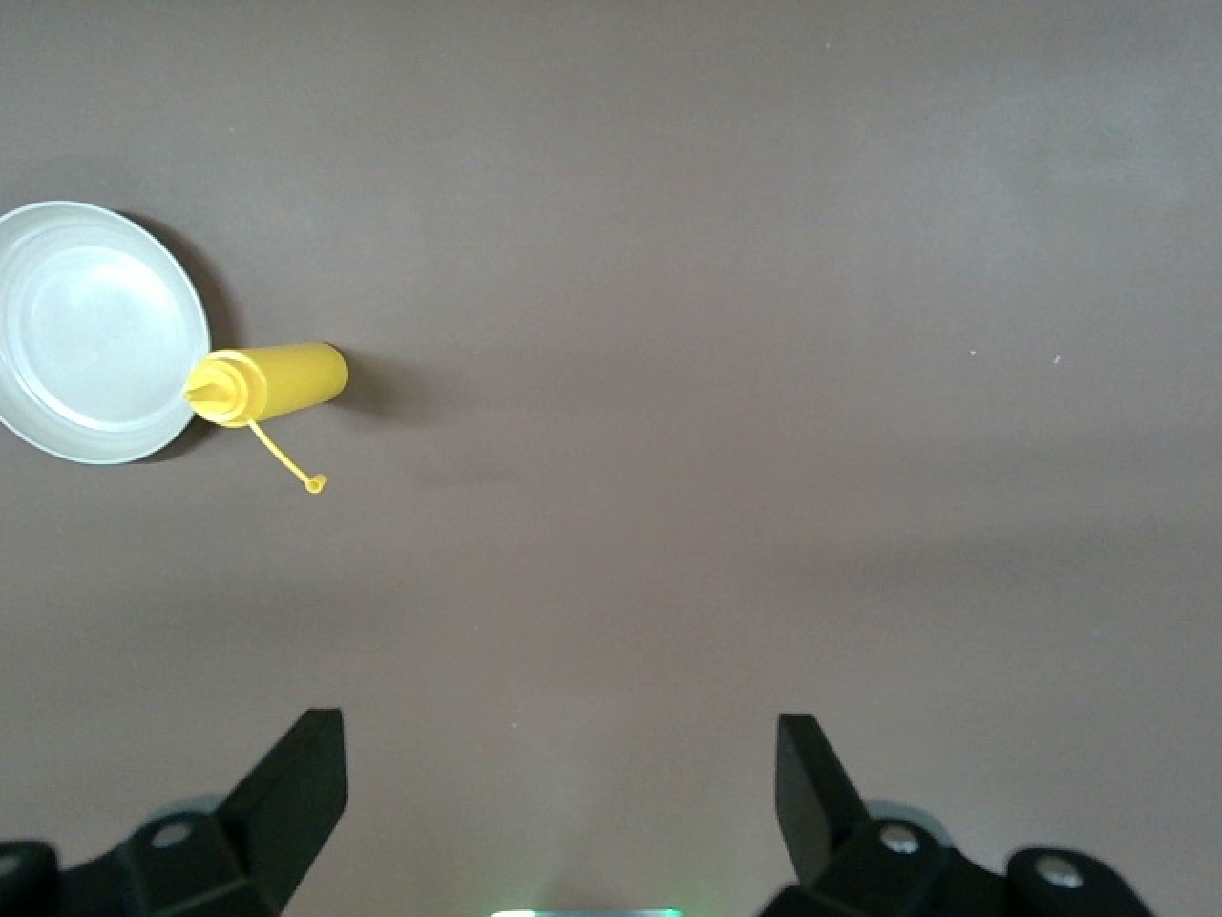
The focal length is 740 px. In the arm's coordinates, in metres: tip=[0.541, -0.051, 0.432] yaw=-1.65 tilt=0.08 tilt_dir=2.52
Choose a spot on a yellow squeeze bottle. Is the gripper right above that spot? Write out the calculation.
Yellow squeeze bottle: pixel (243, 386)
Spot straight below the gripper: (619, 437)
Offset right in the image ≈ -0.219 m
Offset up in the image ≈ 0.055 m
Image right, in the arm's axes = (cos(yaw), sin(yaw)) = (cos(-1.65), sin(-1.65)) = (-0.079, -0.997)
Image up, in the arm's axes = (-sin(yaw), cos(yaw)) = (0.997, -0.079)
Move = offset right × image right + offset up × image up = -0.219 × (-0.079, -0.997) + 0.055 × (0.997, -0.079) = (0.072, 0.214) m
Target = tip + move = (0.541, -0.051) + (0.072, 0.214) = (0.613, 0.163) m
Length of the move = √(0.072² + 0.214²) = 0.226 m
Lined up (within 0.02 m)? 0.226 ≥ 0.02, so no
